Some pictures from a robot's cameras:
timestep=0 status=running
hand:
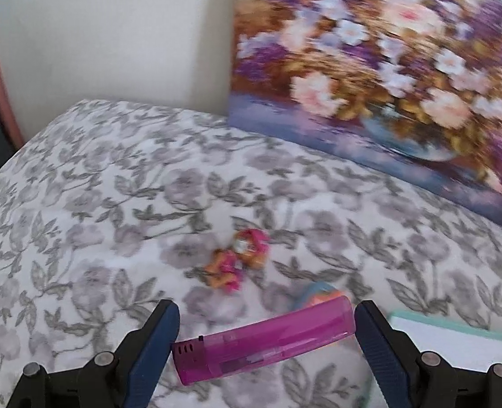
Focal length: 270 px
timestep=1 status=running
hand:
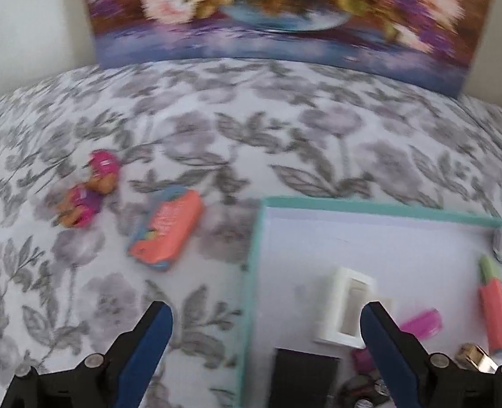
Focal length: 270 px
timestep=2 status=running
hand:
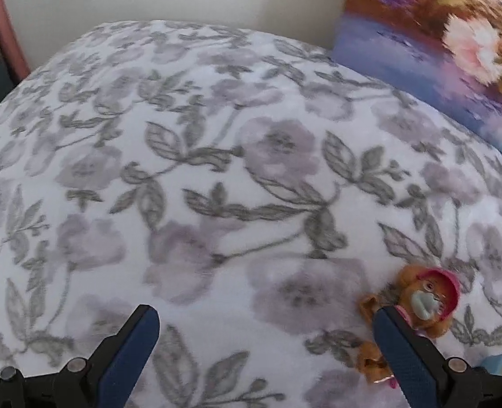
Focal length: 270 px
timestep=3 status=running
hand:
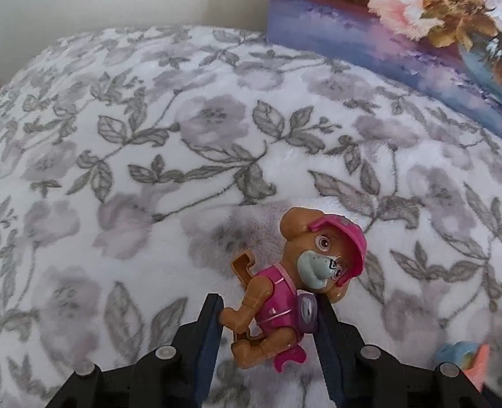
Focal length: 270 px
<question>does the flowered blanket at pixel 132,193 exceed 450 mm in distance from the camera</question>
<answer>No</answer>
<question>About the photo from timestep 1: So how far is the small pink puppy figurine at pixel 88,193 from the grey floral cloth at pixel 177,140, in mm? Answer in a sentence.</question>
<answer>Measured point to point, the small pink puppy figurine at pixel 88,193 and the grey floral cloth at pixel 177,140 are 107 mm apart.</answer>
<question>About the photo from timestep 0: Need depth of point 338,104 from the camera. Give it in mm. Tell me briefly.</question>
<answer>Point 338,104 is at a depth of 392 mm.</answer>
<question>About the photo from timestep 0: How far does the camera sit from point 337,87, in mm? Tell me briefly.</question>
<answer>Along the camera's viewing axis, point 337,87 is 378 mm out.</answer>
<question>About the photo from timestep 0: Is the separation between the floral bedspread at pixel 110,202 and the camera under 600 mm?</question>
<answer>Yes</answer>
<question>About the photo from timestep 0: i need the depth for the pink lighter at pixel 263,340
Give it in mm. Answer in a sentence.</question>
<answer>Seen from the camera, the pink lighter at pixel 263,340 lies at a depth of 99 mm.</answer>
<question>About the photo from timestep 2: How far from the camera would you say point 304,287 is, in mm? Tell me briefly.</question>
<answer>In camera coordinates, point 304,287 has a depth of 156 mm.</answer>
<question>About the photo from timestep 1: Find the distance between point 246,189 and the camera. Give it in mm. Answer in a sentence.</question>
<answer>From where the picture was taken, point 246,189 is about 243 mm away.</answer>
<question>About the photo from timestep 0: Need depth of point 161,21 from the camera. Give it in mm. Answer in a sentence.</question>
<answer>From where the picture was taken, point 161,21 is about 473 mm away.</answer>
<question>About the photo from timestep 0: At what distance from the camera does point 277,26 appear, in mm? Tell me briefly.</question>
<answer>Point 277,26 has a depth from the camera of 357 mm.</answer>
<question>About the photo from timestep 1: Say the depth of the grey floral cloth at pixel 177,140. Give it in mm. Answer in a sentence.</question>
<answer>The grey floral cloth at pixel 177,140 sits 278 mm from the camera.</answer>
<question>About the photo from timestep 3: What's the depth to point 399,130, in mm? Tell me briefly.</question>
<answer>The distance from the camera to point 399,130 is 228 mm.</answer>
